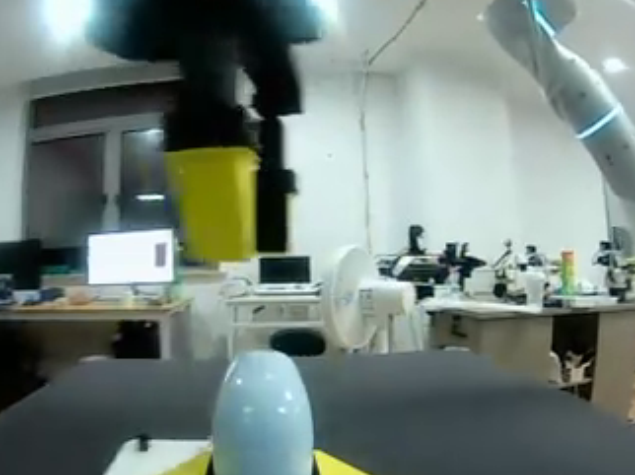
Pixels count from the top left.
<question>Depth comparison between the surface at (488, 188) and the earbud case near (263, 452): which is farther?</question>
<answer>The surface at (488, 188)</answer>
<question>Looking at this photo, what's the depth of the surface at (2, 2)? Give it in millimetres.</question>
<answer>1641 millimetres</answer>
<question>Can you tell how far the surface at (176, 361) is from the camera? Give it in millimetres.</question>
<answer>642 millimetres</answer>
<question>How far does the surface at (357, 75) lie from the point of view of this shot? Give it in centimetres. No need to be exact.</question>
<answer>299 centimetres</answer>
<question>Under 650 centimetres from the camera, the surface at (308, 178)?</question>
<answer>Yes</answer>
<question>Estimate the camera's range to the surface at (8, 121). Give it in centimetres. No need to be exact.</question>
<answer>265 centimetres</answer>
